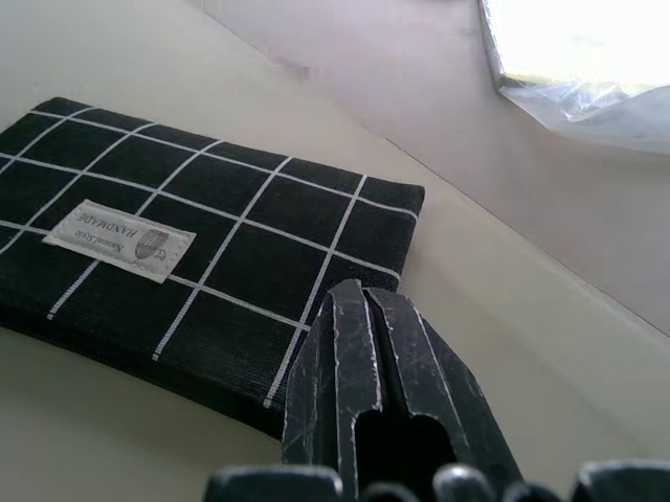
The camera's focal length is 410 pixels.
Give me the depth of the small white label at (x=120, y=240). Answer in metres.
0.160 m.
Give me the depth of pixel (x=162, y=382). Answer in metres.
0.134 m.
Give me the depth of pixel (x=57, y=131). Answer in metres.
0.205 m.
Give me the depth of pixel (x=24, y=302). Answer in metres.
0.140 m.
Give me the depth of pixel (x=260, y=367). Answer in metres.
0.130 m.
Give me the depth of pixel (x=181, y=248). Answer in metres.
0.159 m.
